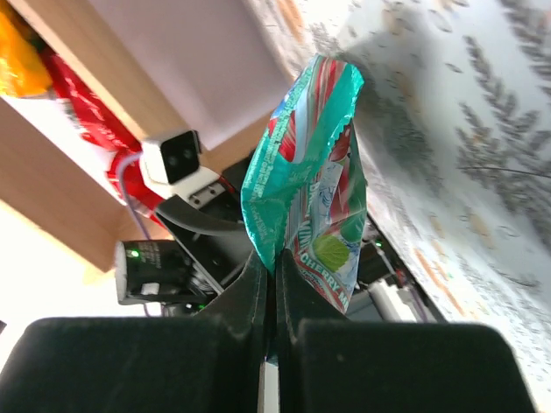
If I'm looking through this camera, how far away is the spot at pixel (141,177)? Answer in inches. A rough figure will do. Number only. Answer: 19
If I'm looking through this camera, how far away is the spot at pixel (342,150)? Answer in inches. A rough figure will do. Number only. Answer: 6
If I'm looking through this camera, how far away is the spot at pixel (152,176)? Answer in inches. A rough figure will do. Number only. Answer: 12
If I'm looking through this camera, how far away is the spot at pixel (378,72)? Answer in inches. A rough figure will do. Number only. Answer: 5
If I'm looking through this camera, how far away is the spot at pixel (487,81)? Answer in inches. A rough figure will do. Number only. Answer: 3
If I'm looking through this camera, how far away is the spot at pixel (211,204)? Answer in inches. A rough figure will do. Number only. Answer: 12
